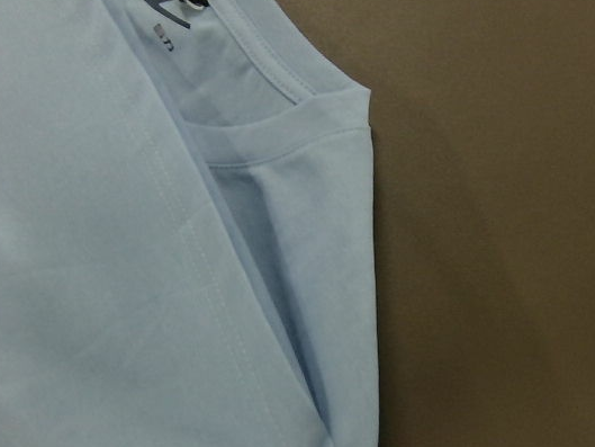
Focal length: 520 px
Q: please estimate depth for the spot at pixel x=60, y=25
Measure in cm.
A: Roughly 23.7 centimetres.
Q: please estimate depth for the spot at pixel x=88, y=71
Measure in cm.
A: Roughly 23.0 centimetres.
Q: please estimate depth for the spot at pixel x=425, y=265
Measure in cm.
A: Roughly 20.5 centimetres.
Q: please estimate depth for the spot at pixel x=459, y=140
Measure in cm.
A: Roughly 21.2 centimetres.
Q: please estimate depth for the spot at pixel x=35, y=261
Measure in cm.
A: Roughly 21.1 centimetres.
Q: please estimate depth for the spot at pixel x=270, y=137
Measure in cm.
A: Roughly 21.9 centimetres.
